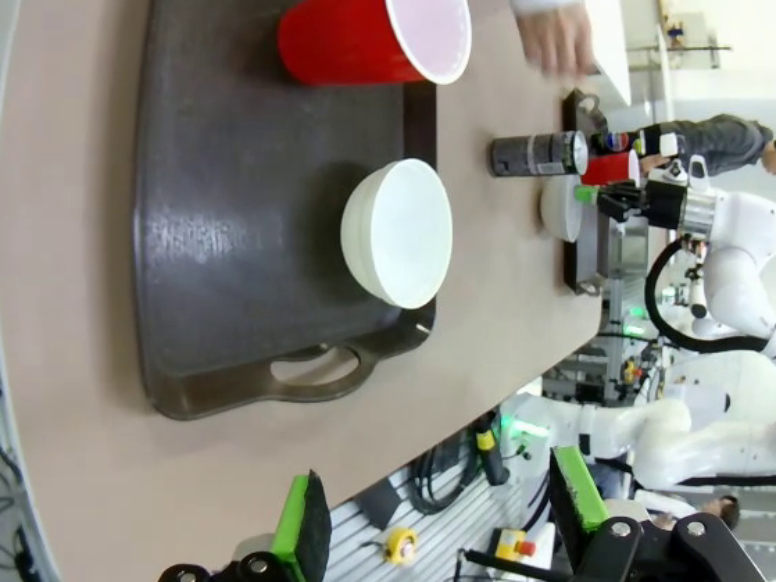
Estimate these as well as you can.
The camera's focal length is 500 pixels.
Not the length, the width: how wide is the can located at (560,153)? 4.8 cm.
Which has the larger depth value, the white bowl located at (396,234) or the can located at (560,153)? The can.
